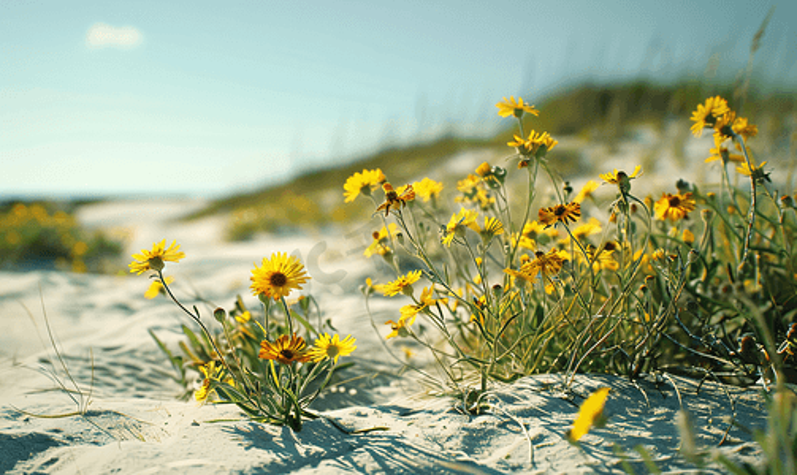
<question>Estimate how far from the lens the yellow flower at (x=539, y=265) is. Use m. Reply in plain English.</question>
<answer>Roughly 0.485 m.</answer>
<question>Please estimate the real-world length of the yellow flower at (x=539, y=265), taking its longest visible dimension. Use m. Reply in plain English.</question>
<answer>I'd put the yellow flower at (x=539, y=265) at 0.055 m.</answer>
